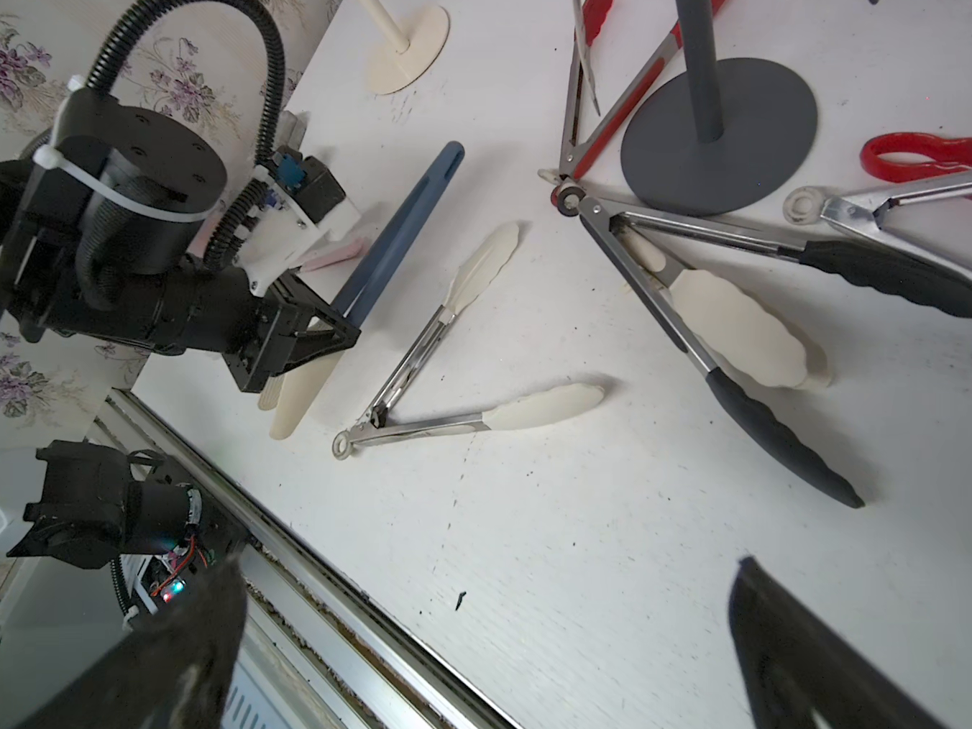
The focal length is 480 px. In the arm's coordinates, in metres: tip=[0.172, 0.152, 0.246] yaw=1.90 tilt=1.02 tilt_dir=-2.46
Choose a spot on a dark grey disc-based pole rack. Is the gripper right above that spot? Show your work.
Dark grey disc-based pole rack: at (720, 134)
Where the gripper would land: (681, 586)
Error right in the picture ≈ 0.078 m
Error up in the picture ≈ 0.291 m
Picture right, in the arm's axes = (cos(yaw), sin(yaw)) = (cos(1.90), sin(1.90)) = (-0.323, 0.946)
Picture up, in the arm's axes = (-sin(yaw), cos(yaw)) = (-0.946, -0.323)
Move = error right × picture right + error up × picture up = 0.078 × (-0.323, 0.946) + 0.291 × (-0.946, -0.323) = (-0.300, -0.020) m
Goal = tip + move = (0.172, 0.152) + (-0.300, -0.020) = (-0.128, 0.132) m
Length of the move = √((-0.300)² + (-0.020)²) = 0.301 m
Lined up (within 0.02 m)? 0.301 ≥ 0.02, so no
